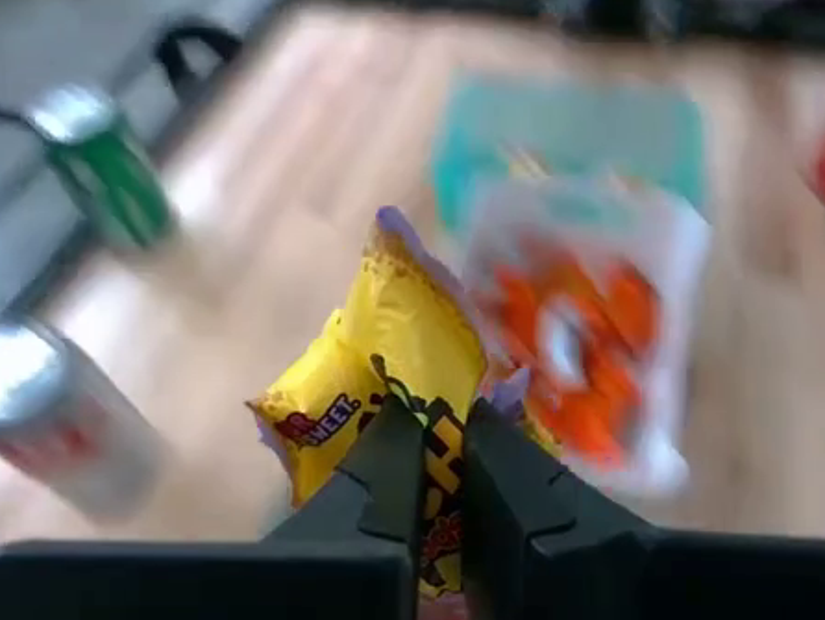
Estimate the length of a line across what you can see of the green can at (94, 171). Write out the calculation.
True size ≈ 6.1 cm
Edges: (65, 188), (141, 145)
Size in the image = √((141 - 65)² + (188 - 145)²) = 87 px
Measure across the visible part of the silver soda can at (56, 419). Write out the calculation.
True size ≈ 6.1 cm
Edges: (22, 469), (95, 364)
Size in the image = √((95 - 22)² + (469 - 364)²) = 128 px
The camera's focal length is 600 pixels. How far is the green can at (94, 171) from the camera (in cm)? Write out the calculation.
Distance from the camera = focal length · true size / size in the image = 600 · 6.1 / 87 = 42.1 cm
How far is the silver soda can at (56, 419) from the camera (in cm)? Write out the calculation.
Distance from the camera = focal length · true size / size in the image = 600 · 6.1 / 128 = 28.6 cm
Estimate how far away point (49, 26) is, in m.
2.61
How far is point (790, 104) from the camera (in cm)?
53.8
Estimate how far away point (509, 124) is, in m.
0.51
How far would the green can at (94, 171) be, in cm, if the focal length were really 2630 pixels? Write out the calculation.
Distance from the camera = focal length · true size / size in the image = 2630 · 6.1 / 87 = 184.4 cm
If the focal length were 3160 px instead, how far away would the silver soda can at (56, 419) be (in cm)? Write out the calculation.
Distance from the camera = focal length · true size / size in the image = 3160 · 6.1 / 128 = 150.6 cm
